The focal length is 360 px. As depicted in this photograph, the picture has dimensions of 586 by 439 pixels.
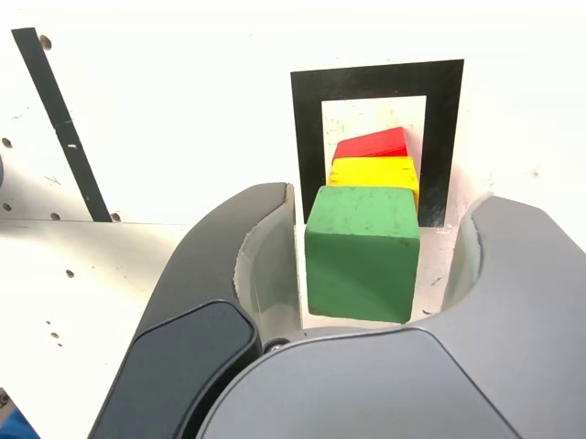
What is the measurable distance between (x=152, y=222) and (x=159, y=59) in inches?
5.13

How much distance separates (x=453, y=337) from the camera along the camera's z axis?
0.194 feet

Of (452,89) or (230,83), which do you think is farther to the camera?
(230,83)

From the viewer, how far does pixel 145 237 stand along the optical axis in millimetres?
309

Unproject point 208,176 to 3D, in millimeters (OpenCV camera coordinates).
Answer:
(-61, -32, 265)

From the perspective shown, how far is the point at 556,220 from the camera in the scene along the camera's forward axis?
225 millimetres

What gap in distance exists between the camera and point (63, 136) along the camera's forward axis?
0.28 meters

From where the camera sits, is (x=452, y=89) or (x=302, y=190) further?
(x=302, y=190)

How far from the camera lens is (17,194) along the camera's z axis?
1.041 feet

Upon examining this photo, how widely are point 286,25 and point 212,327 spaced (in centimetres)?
19.0

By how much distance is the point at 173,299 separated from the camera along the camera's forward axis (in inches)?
2.99

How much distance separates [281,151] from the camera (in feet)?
0.80

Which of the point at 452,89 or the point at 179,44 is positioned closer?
the point at 452,89

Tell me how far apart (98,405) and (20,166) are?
346 mm

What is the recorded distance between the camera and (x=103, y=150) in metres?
0.27

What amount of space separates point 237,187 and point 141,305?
179mm

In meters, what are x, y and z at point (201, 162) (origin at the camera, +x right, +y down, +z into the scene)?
(-0.064, -0.042, 0.260)
